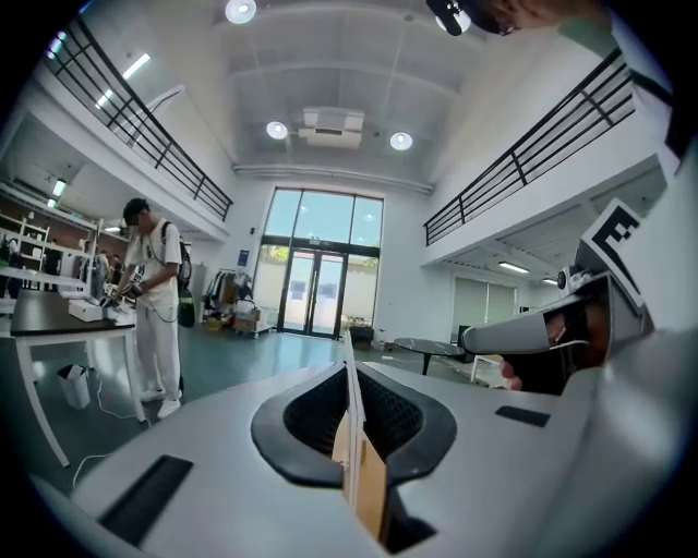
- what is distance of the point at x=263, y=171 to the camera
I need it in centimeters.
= 366.6
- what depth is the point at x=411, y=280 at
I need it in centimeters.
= 389.7
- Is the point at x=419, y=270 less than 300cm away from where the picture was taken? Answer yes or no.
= no
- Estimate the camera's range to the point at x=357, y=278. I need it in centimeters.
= 406.8
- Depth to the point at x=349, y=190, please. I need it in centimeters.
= 406.9
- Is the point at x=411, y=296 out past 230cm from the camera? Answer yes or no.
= yes
